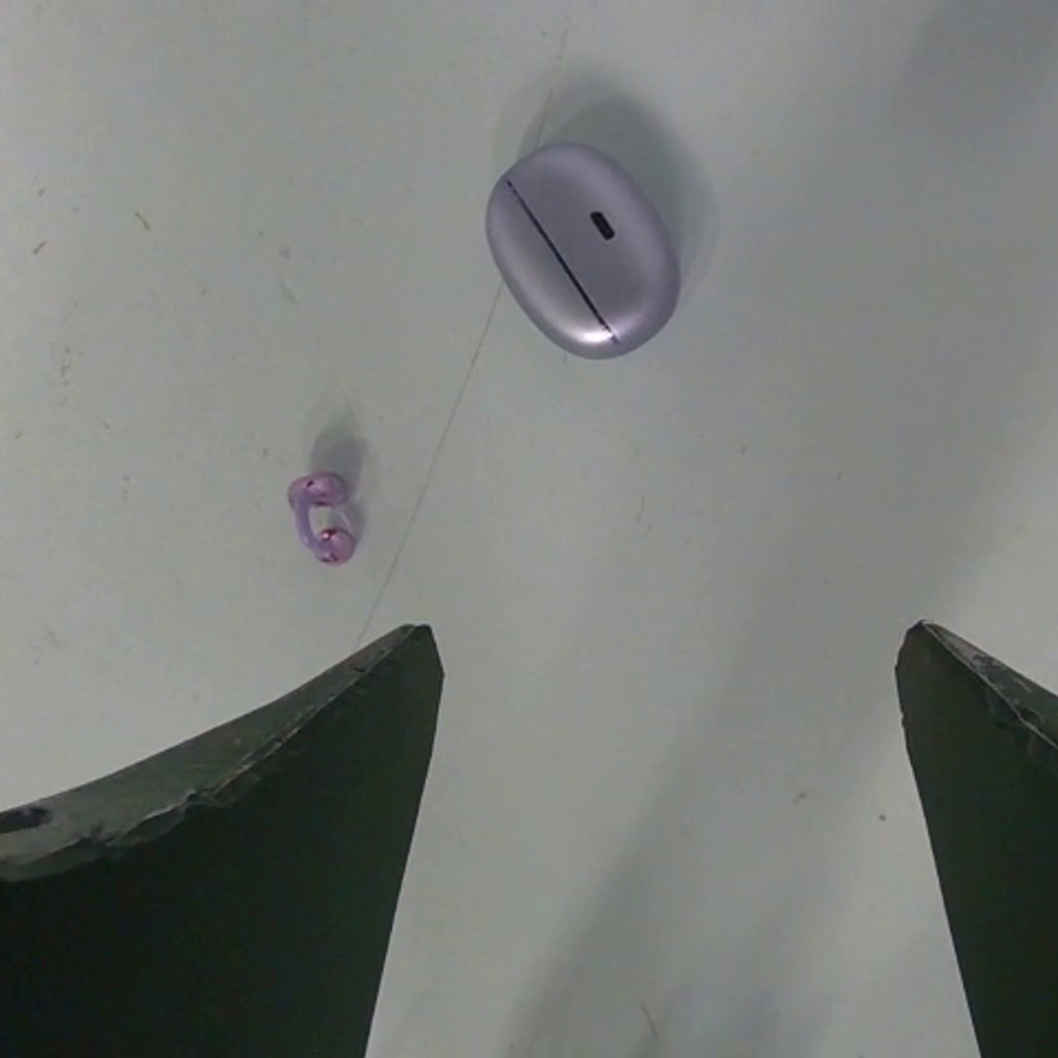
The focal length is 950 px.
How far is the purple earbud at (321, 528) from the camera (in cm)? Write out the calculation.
Real size: about 2.8 cm
Edge pixels: (317, 475), (325, 563)
Apparent size = sqrt((325 - 317)^2 + (563 - 475)^2) = 88 px
Distance from the camera = focal length * real size / apparent size = 950 * 2.8 / 88 = 30.2 cm
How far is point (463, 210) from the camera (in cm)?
29.7
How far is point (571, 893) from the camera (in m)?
0.316
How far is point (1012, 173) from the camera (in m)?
0.281
